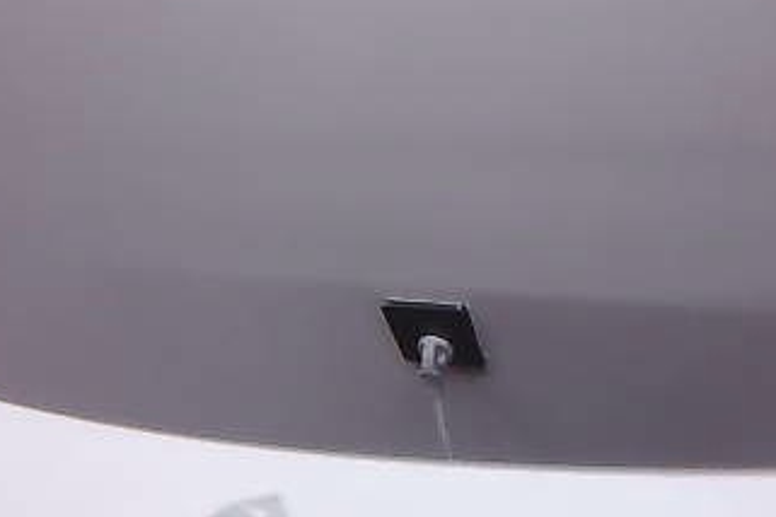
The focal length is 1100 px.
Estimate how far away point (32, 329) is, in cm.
119.5
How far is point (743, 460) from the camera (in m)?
1.00
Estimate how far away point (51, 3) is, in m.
0.85
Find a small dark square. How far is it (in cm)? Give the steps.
Position in the image: (409, 315)
Edge pixels: (392, 334), (475, 334)
Size in the image = 475 - 392 = 83 px
Actual size ~ 8.0 cm
Distance from the camera = focal length * actual size / size in the image = 1100 * 8.0 / 83 = 106.0 cm
